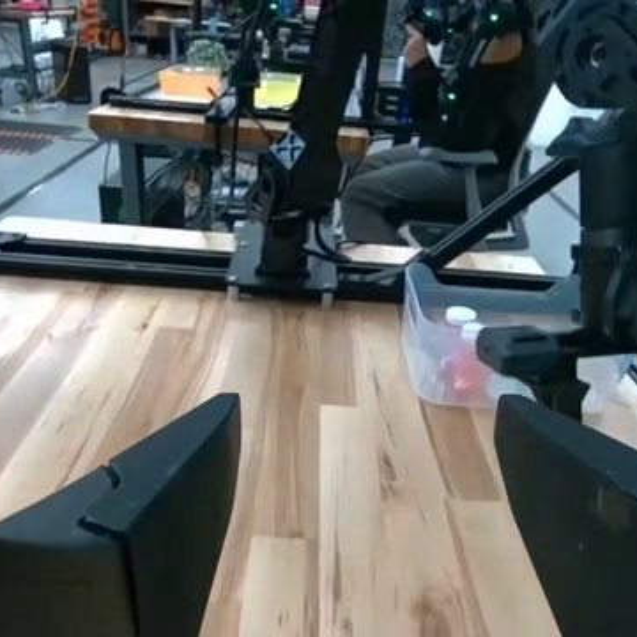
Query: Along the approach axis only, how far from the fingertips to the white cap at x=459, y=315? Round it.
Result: Estimated 40 centimetres.
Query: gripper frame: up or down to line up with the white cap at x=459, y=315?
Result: In gripper coordinates, pointing straight at the white cap at x=459, y=315 requires the gripper to move down.
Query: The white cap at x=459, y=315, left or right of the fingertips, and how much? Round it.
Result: 11 centimetres to the right to line up with the white cap at x=459, y=315.
